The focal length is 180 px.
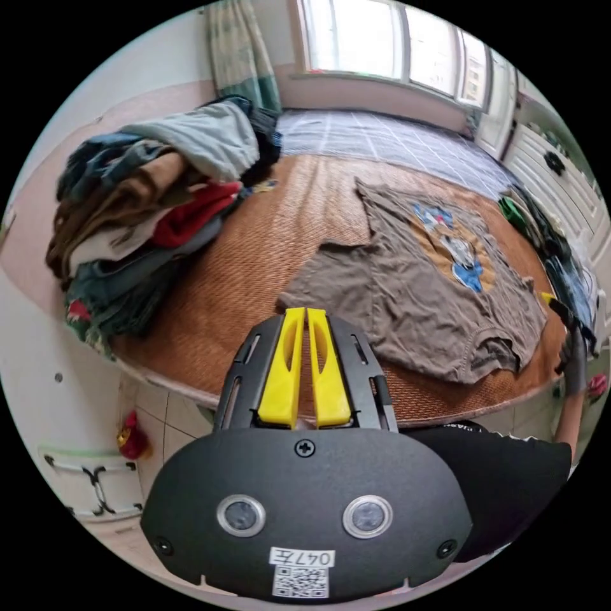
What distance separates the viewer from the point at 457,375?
583 mm

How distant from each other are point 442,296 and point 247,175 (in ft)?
5.485

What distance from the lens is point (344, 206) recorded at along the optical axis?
106.8 centimetres

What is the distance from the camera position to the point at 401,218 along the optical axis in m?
1.008

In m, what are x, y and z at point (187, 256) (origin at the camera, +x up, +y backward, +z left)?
(0.326, -0.891, 0.712)

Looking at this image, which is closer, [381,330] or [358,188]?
[381,330]

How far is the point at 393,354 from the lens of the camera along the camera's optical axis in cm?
66.6

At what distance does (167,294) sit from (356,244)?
1.067m

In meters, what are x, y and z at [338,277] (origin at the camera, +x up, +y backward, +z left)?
(0.156, -0.823, -0.146)

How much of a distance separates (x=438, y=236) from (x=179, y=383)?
1.691 meters

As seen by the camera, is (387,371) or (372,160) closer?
(387,371)

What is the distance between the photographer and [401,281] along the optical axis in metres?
0.795

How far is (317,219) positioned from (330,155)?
3.971 feet

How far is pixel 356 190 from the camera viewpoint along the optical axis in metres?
1.166

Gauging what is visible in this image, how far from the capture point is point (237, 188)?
89.9 cm

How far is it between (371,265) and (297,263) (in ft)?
1.205

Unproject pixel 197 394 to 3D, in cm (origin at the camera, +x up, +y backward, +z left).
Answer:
(-35.7, -63.4, 47.1)

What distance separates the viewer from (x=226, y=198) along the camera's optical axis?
0.869 m

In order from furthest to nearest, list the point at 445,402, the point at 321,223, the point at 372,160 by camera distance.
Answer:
the point at 372,160
the point at 321,223
the point at 445,402

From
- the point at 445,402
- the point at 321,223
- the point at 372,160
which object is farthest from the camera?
the point at 372,160

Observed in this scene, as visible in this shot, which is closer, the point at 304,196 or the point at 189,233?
the point at 189,233

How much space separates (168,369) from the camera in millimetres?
669

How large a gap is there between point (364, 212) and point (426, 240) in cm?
44.1
